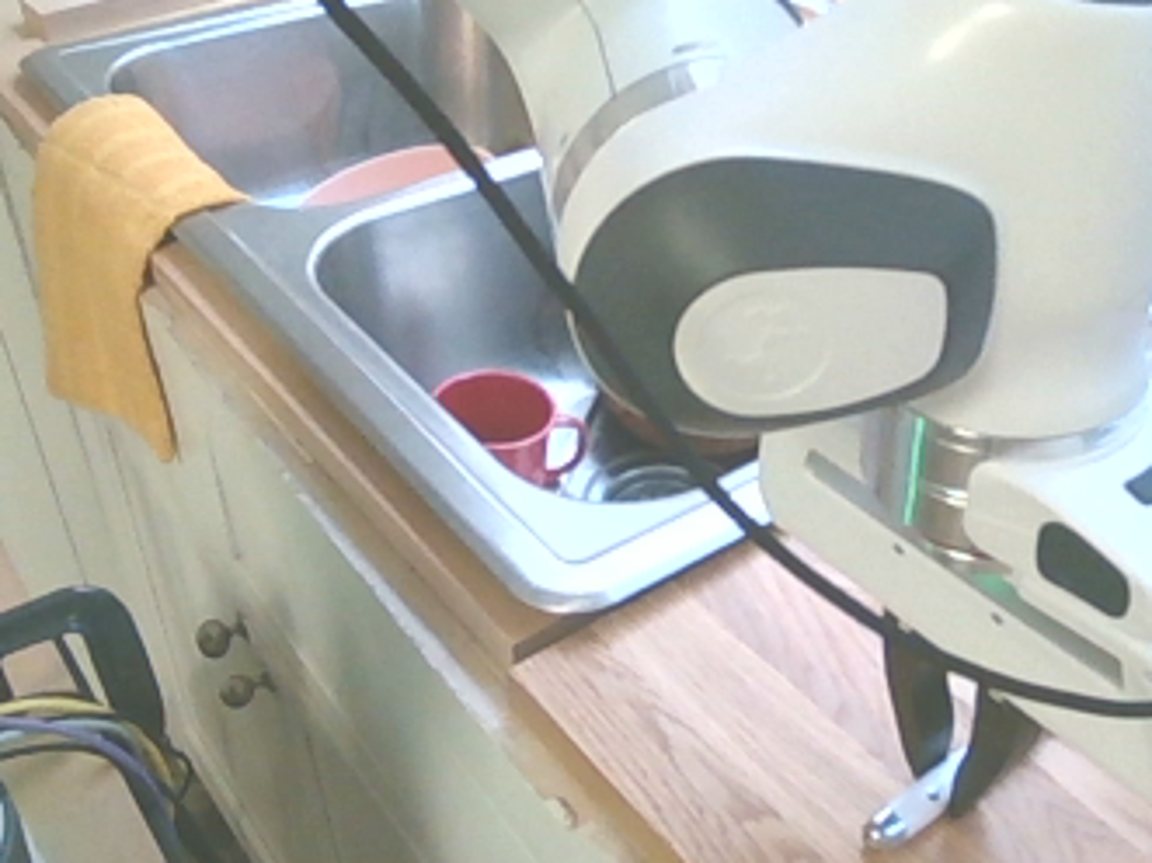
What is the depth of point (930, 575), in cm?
47.9
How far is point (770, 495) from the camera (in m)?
0.544
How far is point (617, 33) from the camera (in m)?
0.408
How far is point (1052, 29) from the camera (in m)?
0.328
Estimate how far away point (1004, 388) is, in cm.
38.8
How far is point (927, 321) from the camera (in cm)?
34.9
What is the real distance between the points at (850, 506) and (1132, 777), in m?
0.131
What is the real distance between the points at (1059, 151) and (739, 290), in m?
0.087
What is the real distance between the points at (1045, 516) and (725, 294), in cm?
12.6
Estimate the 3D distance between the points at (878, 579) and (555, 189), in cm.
20.0
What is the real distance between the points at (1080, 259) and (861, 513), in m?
0.164
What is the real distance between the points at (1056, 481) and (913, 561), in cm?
9.6
